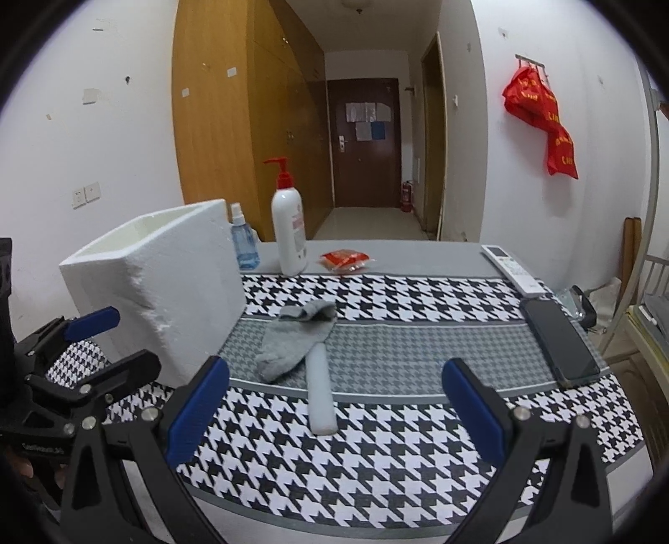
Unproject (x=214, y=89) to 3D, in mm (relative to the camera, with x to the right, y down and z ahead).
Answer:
(-724, -1170, 1075)

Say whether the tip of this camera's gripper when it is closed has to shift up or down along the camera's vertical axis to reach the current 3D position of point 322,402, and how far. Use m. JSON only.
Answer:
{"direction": "down", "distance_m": 0.068}

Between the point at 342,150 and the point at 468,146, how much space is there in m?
2.595

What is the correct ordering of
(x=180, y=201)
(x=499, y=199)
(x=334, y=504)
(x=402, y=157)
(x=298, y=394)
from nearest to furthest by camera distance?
(x=334, y=504), (x=298, y=394), (x=499, y=199), (x=180, y=201), (x=402, y=157)

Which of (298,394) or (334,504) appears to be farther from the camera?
(298,394)

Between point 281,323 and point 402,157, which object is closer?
point 281,323

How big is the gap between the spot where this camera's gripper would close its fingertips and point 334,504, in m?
0.123

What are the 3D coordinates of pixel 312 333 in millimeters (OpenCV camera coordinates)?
(-26, 57, 298)

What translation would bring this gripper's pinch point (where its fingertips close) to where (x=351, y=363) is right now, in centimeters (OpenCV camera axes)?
(1.6, 4.7, 13.5)

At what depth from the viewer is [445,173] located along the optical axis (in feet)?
5.813

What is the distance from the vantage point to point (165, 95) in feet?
3.399

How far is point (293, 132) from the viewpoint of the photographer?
190.9 cm

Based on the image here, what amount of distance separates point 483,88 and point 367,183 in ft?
9.376

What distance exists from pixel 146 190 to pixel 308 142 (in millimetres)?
1778

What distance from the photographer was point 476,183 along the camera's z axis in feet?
3.976

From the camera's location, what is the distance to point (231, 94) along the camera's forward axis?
109.3 cm

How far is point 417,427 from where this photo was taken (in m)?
0.189

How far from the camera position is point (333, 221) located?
10.754 ft

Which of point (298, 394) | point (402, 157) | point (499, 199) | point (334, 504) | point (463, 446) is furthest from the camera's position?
point (402, 157)

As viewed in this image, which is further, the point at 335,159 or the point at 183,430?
the point at 335,159

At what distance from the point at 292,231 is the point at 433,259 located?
26.6 centimetres

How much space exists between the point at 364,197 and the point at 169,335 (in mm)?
3869

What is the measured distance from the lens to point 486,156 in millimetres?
1012

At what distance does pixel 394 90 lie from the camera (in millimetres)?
2836

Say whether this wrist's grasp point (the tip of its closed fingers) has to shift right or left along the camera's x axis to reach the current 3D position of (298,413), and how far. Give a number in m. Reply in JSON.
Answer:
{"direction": "left", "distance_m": 0.034}

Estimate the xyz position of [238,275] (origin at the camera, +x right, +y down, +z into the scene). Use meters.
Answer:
(-0.132, -0.012, 0.332)

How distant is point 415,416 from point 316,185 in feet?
9.412
